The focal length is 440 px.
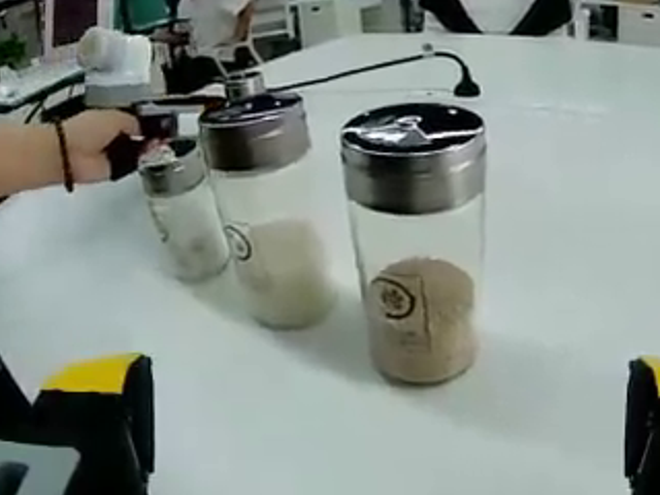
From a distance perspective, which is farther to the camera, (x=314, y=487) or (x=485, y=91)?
(x=485, y=91)

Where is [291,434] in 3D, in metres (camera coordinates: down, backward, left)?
(0.087, -0.189, 0.020)

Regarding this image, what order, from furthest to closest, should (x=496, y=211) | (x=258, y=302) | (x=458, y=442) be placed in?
1. (x=496, y=211)
2. (x=258, y=302)
3. (x=458, y=442)

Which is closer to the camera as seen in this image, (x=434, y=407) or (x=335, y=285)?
(x=434, y=407)

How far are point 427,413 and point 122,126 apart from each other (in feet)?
1.095

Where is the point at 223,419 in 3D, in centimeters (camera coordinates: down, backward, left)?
(8.6, -20.0, 5.4)

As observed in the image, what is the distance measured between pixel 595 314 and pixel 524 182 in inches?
6.36

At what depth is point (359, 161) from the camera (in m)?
0.147

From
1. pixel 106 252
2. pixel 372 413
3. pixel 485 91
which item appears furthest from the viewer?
pixel 485 91

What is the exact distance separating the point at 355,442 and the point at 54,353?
0.204 metres

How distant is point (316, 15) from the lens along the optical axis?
3212 millimetres

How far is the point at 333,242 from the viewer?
12.37 inches

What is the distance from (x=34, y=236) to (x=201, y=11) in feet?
7.384

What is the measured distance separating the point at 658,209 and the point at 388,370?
0.828 feet

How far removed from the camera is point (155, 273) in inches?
12.23

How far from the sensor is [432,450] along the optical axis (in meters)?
0.171

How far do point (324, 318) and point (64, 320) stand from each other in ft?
0.626

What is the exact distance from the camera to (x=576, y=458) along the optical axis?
14.7cm

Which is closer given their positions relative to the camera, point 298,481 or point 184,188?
point 298,481

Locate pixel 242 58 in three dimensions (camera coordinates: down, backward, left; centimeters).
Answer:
(-111.2, -241.6, 55.8)

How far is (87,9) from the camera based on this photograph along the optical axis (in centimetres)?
67.5

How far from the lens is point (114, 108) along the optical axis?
34.3 cm

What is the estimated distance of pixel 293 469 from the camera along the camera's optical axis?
173mm
